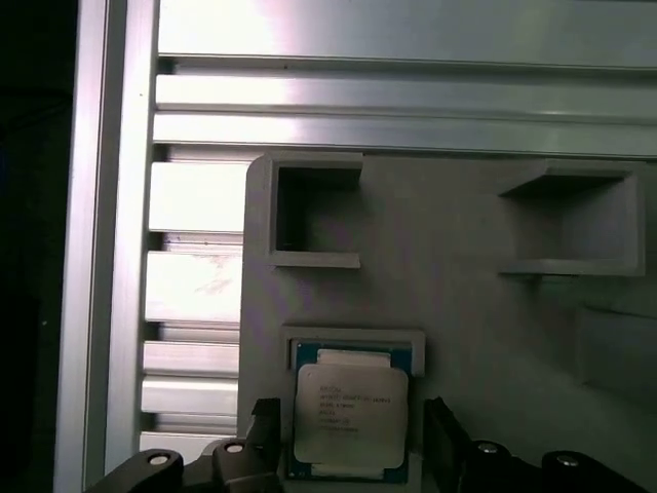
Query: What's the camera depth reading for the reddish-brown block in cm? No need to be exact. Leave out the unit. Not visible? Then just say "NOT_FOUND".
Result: NOT_FOUND
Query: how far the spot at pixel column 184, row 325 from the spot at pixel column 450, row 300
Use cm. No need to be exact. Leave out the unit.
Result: 12
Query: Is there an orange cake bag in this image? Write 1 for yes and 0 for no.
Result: 0
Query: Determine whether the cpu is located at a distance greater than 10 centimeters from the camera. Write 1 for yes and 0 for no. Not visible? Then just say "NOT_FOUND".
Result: 1
